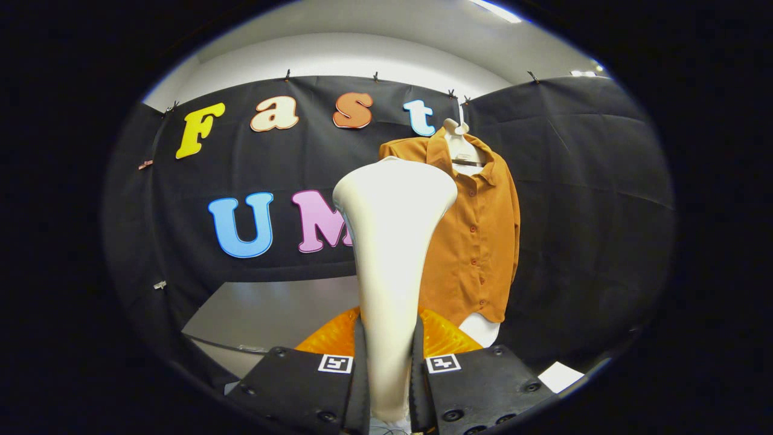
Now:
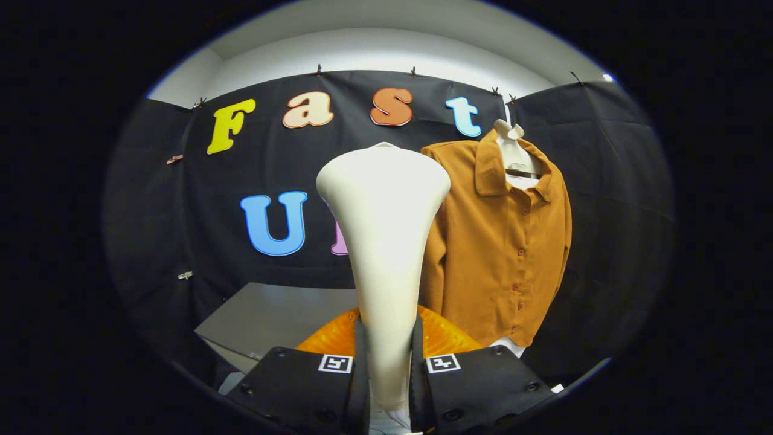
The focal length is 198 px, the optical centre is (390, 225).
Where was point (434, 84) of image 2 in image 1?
[394, 89]
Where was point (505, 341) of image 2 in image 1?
[477, 317]
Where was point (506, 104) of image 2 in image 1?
[460, 105]
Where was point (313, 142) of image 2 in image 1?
[279, 145]
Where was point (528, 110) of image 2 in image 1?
[481, 109]
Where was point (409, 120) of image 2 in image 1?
[368, 122]
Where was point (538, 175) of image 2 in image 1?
[483, 163]
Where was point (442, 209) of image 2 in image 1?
hidden
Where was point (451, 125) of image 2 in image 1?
[407, 126]
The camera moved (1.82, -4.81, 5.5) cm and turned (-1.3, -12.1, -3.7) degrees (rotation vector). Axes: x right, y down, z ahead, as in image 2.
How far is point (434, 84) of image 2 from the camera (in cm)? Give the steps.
Same point in image 1: (394, 89)
Lens distortion: too large to triangulate
Depth by eye ≈ 79.8 cm
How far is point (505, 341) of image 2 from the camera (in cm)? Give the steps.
Same point in image 1: (477, 317)
Lens distortion: too large to triangulate
Depth by eye ≈ 37.7 cm
